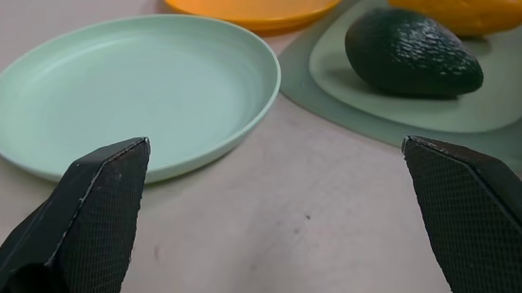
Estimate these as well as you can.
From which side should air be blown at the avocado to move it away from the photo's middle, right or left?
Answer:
left
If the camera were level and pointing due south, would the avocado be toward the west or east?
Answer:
west
